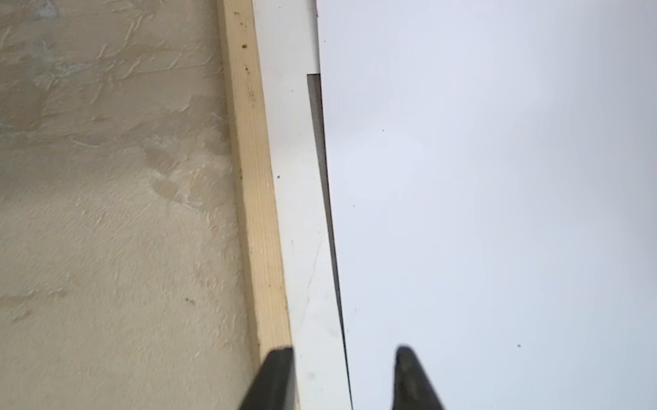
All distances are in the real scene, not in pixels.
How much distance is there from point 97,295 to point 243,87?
100mm

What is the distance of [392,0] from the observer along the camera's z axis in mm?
235

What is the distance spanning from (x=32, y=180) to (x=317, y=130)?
12.3cm

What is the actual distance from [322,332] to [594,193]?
0.196 metres

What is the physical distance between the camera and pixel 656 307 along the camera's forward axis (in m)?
0.292

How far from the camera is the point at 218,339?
0.208 m

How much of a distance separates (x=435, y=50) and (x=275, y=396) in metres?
0.210

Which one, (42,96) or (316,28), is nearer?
(42,96)

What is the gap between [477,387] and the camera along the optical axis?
9.69 inches

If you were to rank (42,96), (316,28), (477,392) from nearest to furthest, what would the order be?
(42,96) → (316,28) → (477,392)

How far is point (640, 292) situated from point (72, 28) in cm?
35.0

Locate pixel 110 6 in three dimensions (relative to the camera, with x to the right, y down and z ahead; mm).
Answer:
(-102, -87, 198)

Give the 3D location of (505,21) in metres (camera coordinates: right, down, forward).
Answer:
(0.112, -0.110, 0.264)

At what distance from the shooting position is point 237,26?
198 mm

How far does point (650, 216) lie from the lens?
0.298m

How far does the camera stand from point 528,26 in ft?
0.887

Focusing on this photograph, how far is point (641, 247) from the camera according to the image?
0.292m

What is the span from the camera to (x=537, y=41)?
0.274 metres

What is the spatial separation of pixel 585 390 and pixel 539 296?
5.5cm

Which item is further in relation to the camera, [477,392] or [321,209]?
[477,392]

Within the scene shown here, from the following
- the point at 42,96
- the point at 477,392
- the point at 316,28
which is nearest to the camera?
the point at 42,96

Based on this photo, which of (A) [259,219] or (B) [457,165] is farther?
(B) [457,165]

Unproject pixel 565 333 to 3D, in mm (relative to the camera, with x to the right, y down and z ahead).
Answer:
(136, 66, 267)
